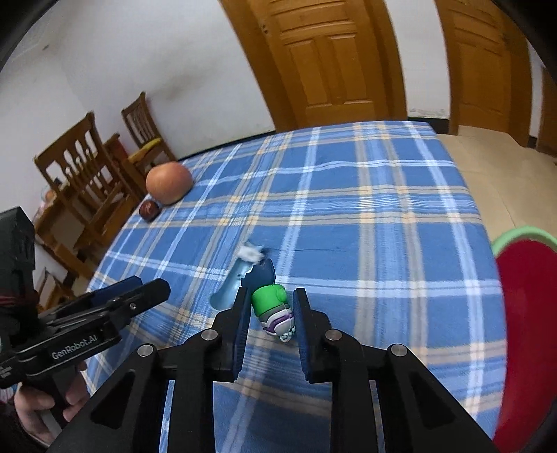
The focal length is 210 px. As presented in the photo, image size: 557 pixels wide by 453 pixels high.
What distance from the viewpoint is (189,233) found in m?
0.252

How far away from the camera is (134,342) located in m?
0.172

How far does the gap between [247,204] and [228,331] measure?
18.1 cm

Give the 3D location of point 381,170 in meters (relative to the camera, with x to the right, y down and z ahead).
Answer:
(0.117, -0.074, 0.206)

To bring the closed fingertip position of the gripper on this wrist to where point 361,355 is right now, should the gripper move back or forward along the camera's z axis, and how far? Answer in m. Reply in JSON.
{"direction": "back", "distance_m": 0.066}

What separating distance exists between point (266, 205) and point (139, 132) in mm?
2021

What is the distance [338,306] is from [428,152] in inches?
8.52

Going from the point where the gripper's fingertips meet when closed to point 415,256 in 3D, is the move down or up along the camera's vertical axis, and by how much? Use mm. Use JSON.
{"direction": "up", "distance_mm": 23}

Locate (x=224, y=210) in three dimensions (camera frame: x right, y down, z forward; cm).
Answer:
(-6.0, -3.4, 25.4)

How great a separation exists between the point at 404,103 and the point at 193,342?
161.1cm

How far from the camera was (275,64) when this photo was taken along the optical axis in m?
1.219

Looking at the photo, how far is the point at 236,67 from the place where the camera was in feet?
3.635

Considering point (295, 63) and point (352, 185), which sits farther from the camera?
point (295, 63)

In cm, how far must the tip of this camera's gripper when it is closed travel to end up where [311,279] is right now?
4.0

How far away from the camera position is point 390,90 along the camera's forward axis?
104.7 cm

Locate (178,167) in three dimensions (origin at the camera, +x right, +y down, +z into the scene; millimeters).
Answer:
(-149, -111, 300)

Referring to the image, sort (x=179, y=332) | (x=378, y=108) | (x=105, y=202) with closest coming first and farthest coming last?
(x=179, y=332) → (x=105, y=202) → (x=378, y=108)

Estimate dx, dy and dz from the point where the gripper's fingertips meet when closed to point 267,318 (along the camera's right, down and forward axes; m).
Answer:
(-0.004, 0.006, -0.020)

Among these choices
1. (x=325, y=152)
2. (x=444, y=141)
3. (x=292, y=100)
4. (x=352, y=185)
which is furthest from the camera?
(x=292, y=100)

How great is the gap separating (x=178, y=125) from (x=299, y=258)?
191.0 centimetres

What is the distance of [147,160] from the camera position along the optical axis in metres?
1.453

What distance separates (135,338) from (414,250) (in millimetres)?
274

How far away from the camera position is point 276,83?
4.255ft

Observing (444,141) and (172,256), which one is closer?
(172,256)

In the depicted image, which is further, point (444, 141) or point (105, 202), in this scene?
point (444, 141)

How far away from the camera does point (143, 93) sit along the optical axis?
48.77 inches

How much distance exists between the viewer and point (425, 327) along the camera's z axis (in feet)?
0.342
